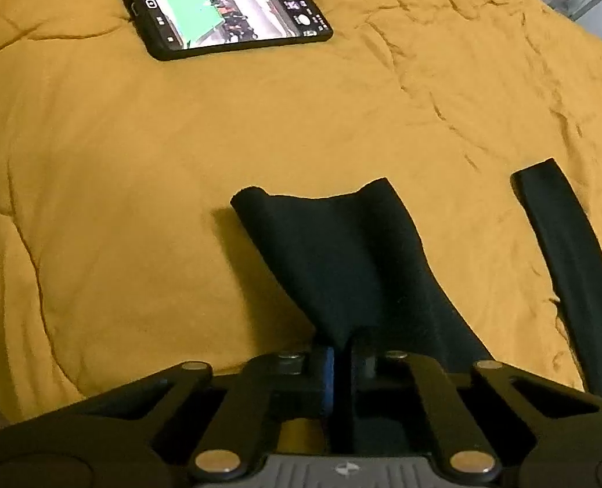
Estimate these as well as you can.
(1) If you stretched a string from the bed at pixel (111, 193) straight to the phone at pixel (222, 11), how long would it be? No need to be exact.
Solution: about 15 centimetres
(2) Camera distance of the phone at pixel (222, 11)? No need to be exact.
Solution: about 24 centimetres
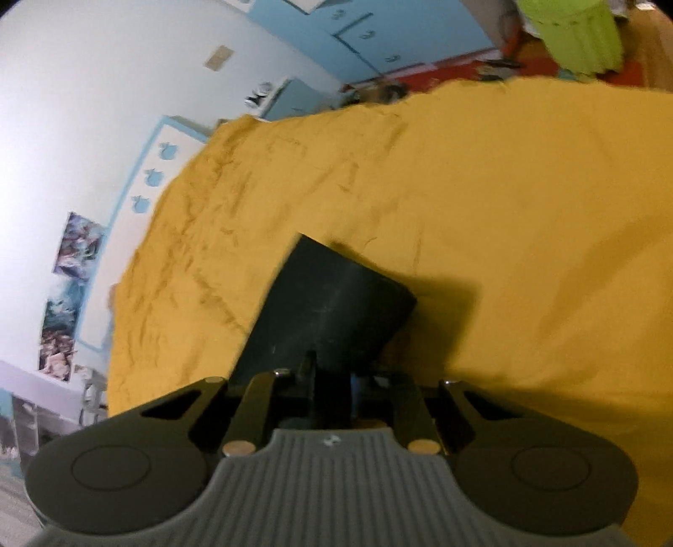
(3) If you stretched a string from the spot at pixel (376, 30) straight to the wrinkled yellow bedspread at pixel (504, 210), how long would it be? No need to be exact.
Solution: about 138 centimetres
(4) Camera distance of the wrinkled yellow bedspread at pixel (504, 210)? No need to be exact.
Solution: about 12 centimetres
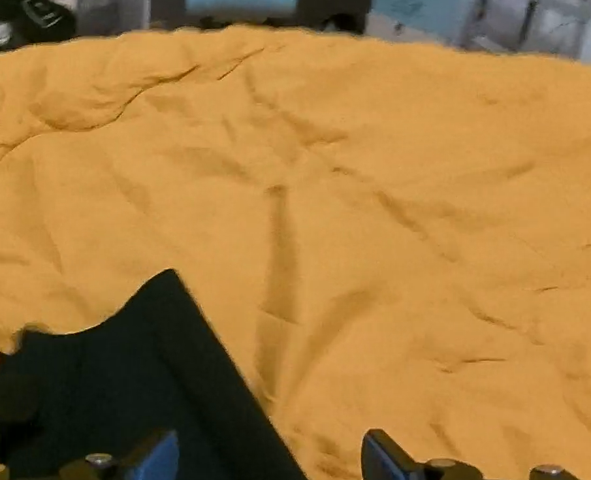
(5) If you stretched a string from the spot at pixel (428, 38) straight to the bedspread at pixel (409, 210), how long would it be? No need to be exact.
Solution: about 133 centimetres
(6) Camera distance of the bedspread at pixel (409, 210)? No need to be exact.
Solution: about 33 centimetres
